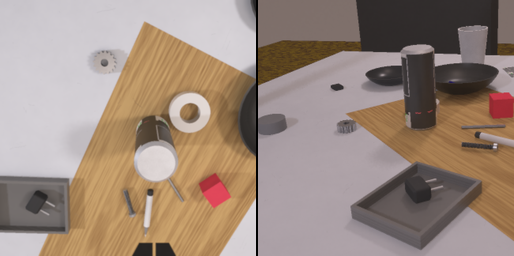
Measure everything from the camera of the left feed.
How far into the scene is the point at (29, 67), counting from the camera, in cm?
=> Around 46.6 cm.
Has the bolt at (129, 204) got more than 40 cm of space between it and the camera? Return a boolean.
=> True
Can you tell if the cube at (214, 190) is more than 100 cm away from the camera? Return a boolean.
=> False
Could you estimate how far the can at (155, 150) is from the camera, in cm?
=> Around 35.1 cm.
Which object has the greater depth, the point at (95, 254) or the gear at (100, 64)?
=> The point at (95, 254).
